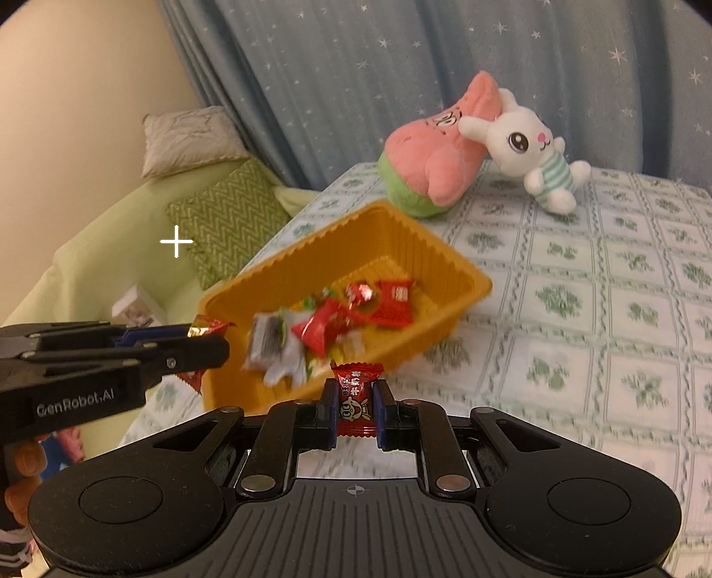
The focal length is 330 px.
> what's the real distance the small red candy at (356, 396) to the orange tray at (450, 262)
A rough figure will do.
20 cm
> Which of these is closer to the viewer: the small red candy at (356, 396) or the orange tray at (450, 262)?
the small red candy
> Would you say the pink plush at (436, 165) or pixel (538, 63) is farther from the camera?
pixel (538, 63)
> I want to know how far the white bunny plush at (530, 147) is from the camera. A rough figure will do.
35 cm
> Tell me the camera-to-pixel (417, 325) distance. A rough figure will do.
26 cm
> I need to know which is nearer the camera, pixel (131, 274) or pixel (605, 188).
pixel (605, 188)
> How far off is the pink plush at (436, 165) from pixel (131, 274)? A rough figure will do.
116 cm
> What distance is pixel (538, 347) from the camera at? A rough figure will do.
28 cm
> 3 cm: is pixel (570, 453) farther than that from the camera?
yep
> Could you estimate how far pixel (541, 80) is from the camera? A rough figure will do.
48 cm
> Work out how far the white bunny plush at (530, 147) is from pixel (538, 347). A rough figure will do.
26 cm
